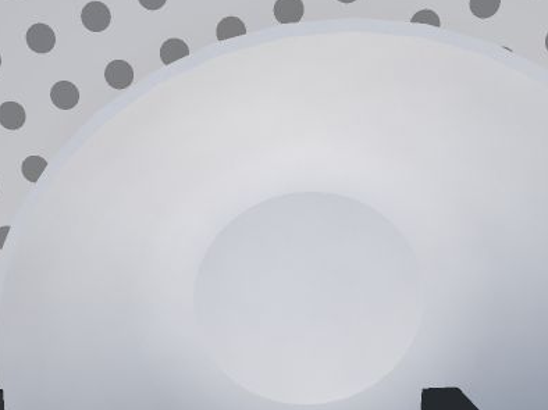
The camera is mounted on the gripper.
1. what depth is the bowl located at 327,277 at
0.186 meters
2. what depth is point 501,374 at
0.186 meters
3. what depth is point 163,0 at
0.160 meters
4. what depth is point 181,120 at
0.140 meters
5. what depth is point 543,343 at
0.178 meters
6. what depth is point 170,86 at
0.123 meters
